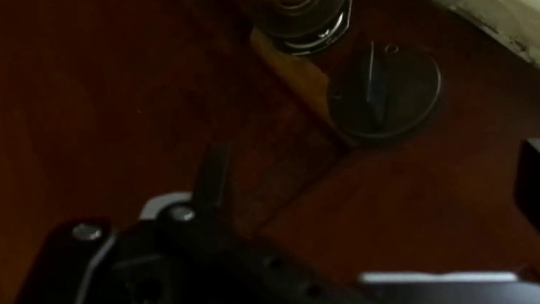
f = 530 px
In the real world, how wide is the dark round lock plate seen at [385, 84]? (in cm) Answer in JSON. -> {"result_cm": 6.2}
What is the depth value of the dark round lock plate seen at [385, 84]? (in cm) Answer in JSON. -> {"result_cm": 28.8}
